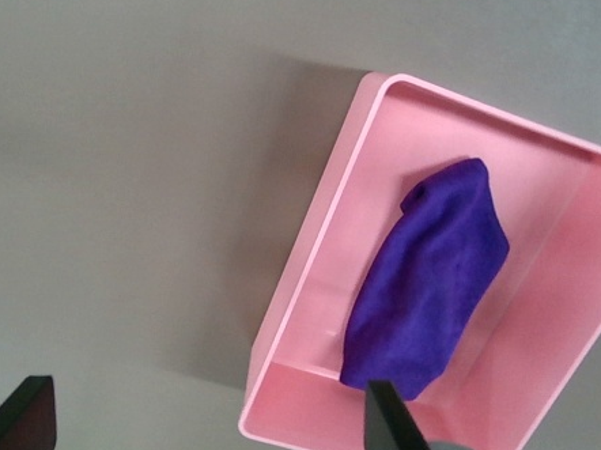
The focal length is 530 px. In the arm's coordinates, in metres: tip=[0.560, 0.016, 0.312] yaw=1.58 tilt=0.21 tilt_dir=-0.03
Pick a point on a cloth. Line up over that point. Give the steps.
Cloth: at (442, 254)
Where the gripper would land: (236, 151)
Gap right in the picture ≈ 0.184 m
Gap up in the picture ≈ -0.094 m
Picture right, in the arm's axes = (cos(yaw), sin(yaw)) = (cos(1.58), sin(1.58)) = (-0.009, 1.000)
Picture up, in the arm's axes = (-sin(yaw), cos(yaw)) = (-1.000, -0.009)
Move = gap right × picture right + gap up × picture up = 0.184 × (-0.009, 1.000) + (-0.094) × (-1.000, -0.009) = (0.092, 0.185) m
New position = tip + move = (0.560, 0.016) + (0.092, 0.185) = (0.652, 0.201) m
Length of the move = √(0.092² + 0.185²) = 0.207 m
Lined up before moving (within 0.02 m)? 0.207 ≥ 0.02, so no
